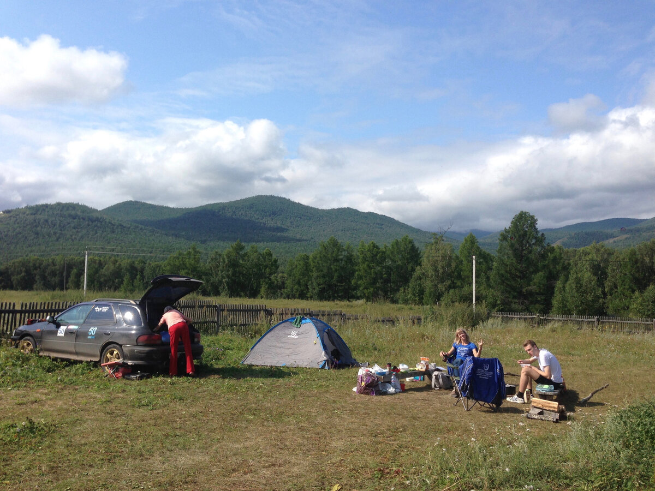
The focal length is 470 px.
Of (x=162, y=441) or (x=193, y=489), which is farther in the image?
(x=162, y=441)

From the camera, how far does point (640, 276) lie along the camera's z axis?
44.1m

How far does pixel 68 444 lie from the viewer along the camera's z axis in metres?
5.30

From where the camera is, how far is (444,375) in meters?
9.72

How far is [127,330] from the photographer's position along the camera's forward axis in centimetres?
929

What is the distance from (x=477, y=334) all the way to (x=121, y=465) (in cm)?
1650

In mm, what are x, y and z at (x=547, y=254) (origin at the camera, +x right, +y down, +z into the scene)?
(20309, 833, 43188)

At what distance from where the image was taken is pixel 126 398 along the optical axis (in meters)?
7.54

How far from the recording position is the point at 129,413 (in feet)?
22.0

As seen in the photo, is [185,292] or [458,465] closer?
[458,465]

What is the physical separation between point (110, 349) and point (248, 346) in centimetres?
570

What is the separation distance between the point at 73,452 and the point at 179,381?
396 cm

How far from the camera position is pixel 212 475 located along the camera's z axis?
15.2 feet

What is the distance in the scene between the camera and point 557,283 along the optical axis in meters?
41.9

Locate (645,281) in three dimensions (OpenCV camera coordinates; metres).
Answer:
(29.92, 3.36, 43.97)

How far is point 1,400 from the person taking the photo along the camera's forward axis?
7117mm

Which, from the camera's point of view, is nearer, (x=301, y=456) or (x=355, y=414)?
(x=301, y=456)

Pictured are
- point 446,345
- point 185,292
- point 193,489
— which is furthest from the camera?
point 446,345

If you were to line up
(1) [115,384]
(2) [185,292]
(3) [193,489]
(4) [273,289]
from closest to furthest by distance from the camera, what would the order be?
(3) [193,489], (1) [115,384], (2) [185,292], (4) [273,289]

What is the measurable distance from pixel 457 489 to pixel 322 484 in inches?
49.6

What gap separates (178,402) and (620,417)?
6216 millimetres

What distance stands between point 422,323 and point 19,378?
1631 centimetres

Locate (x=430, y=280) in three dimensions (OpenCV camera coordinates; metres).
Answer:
(11.42, 3.91, 51.84)
